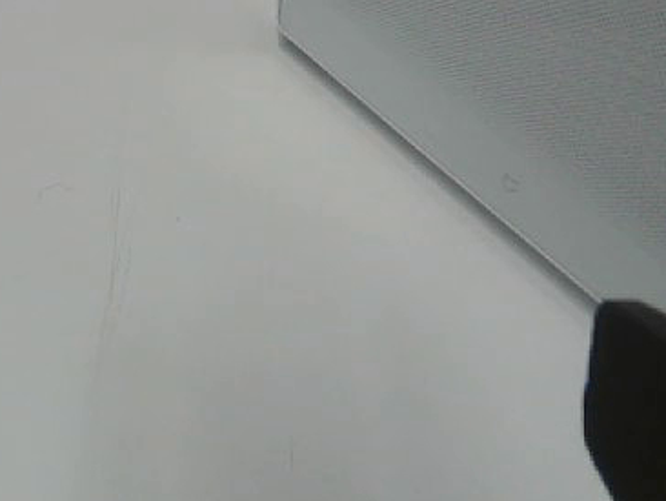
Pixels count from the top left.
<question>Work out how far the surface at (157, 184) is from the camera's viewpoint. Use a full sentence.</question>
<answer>The camera is separated from the surface at (157, 184) by 18.2 inches.</answer>
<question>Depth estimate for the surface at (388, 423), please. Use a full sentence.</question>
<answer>From the viewpoint of this photo, the surface at (388, 423) is 15.7 inches away.</answer>
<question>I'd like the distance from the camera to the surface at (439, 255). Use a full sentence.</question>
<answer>Looking through the camera, the surface at (439, 255) is about 17.9 inches away.</answer>
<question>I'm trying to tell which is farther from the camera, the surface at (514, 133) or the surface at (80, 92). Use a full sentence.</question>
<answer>Comparing how far the surface at (514, 133) and the surface at (80, 92) are from the camera, the farther is the surface at (80, 92).</answer>
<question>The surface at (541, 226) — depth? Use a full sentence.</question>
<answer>The z-distance from the camera to the surface at (541, 226) is 17.6 inches.</answer>
